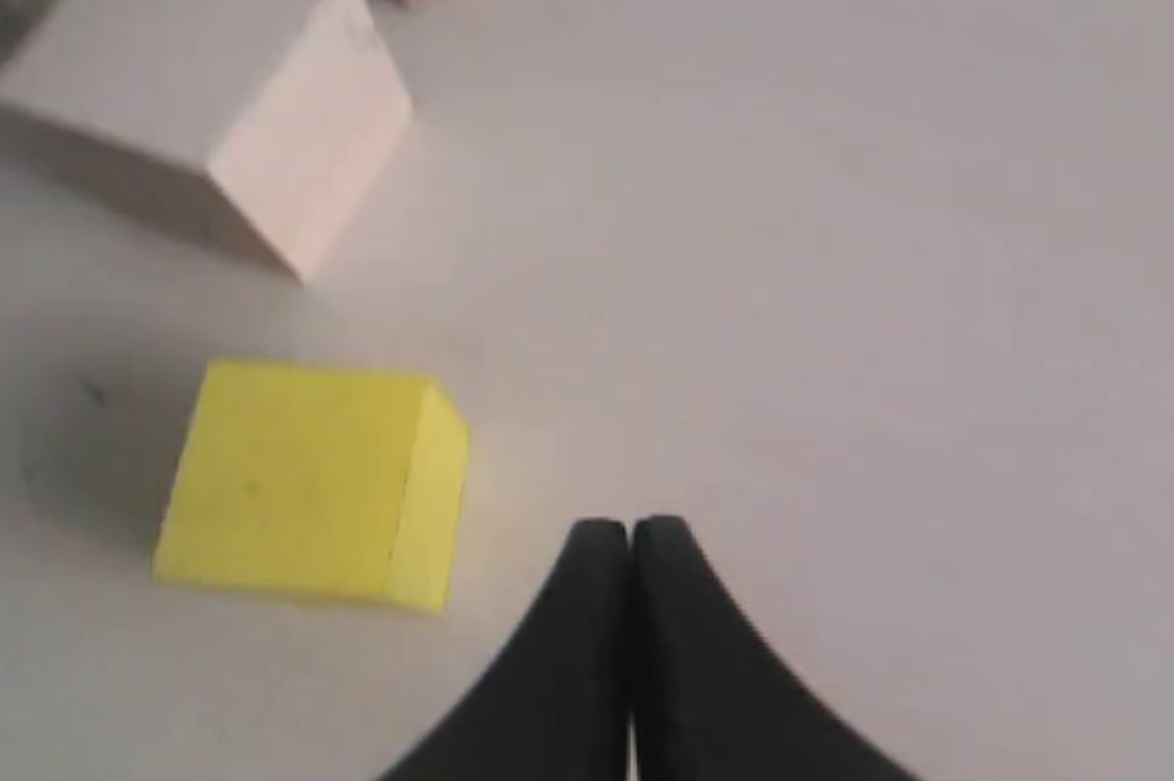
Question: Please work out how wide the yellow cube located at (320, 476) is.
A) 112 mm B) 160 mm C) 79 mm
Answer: C) 79 mm

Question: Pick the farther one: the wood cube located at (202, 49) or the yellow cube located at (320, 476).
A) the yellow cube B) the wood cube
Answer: B) the wood cube

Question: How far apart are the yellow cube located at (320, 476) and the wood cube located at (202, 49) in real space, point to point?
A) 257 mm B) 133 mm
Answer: B) 133 mm

